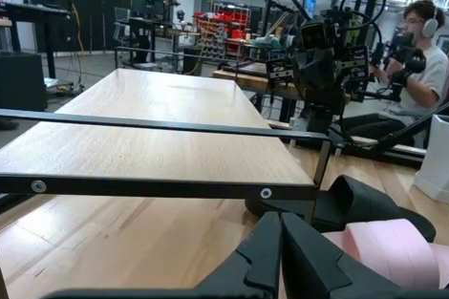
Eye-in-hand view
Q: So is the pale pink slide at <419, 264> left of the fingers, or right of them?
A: Right
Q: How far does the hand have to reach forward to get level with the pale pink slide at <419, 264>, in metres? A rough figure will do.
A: 0.15 metres
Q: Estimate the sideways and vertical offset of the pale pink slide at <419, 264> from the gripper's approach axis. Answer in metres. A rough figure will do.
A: 0.15 metres to the right; 0.13 metres down
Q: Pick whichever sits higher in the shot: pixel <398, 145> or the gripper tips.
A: Pixel <398, 145>
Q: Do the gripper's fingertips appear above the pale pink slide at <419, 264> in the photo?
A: Yes
